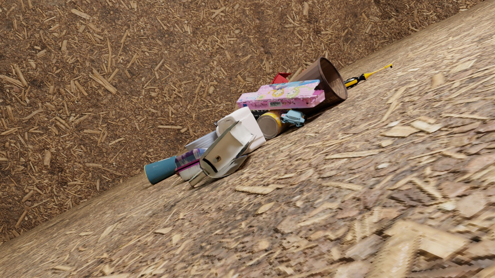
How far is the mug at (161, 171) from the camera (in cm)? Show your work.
Opposite edges: (146, 175), (175, 165)
Physical size ~ 11.5 cm
Size in pixels = sqrt((175 - 146)**2 + (175 - 165)**2) = 31 px
Focal length ~ 350 px
Depth = focal length * physical size / size in pixels = 350 * 11.5 / 31 = 129.8 cm
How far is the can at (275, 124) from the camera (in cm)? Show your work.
Opposite edges: (258, 124), (285, 111)
Physical size ~ 8.3 cm
Size in pixels = sqrt((285 - 258)**2 + (124 - 111)**2) = 30 px
Depth = focal length * physical size / size in pixels = 350 * 8.3 / 30 = 96.8 cm
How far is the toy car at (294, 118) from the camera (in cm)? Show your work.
Opposite edges: (281, 114), (305, 121)
Physical size ~ 6.2 cm
Size in pixels = sqrt((305 - 281)**2 + (121 - 114)**2) = 25 px
Depth = focal length * physical size / size in pixels = 350 * 6.2 / 25 = 86.8 cm
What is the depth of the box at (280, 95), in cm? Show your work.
Opposite edges: (236, 101), (324, 94)
Physical size ~ 23.3 cm
Size in pixels = sqrt((324 - 236)**2 + (101 - 94)**2) = 88 px
Depth = focal length * physical size / size in pixels = 350 * 23.3 / 88 = 92.7 cm
